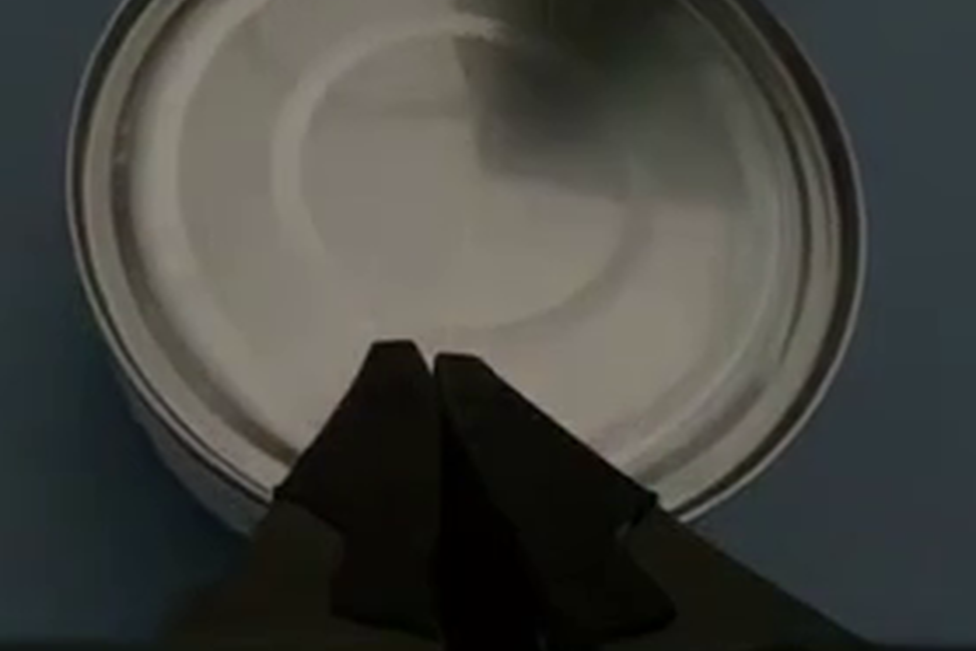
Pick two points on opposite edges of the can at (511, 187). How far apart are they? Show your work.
Real size ≈ 8.0 cm
Opposite edges: (72, 198), (855, 180)
Apparent size = √((855 - 72)² + (198 - 180)²) = 783 px
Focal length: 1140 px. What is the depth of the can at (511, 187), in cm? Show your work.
Depth = focal length × real size / apparent size = 1140 × 8.0 / 783 = 11.6 cm
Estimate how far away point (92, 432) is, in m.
0.13
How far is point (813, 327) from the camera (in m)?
0.11
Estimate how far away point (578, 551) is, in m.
0.07
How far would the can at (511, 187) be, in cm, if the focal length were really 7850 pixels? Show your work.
Depth = focal length × real size / apparent size = 7850 × 8.0 / 783 = 80.2 cm
